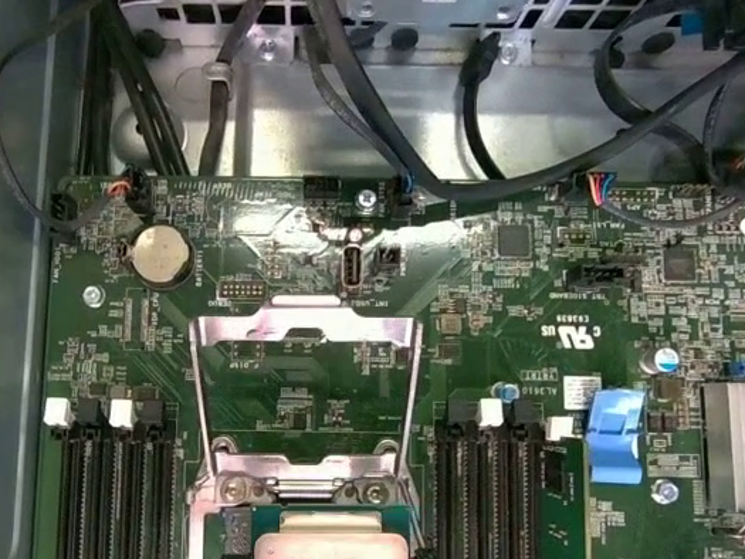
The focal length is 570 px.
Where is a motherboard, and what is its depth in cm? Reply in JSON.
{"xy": [463, 432], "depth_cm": 17.6}
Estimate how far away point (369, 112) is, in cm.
15.0
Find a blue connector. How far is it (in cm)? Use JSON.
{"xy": [615, 419], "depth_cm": 18.4}
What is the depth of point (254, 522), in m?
0.157
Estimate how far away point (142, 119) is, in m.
0.212
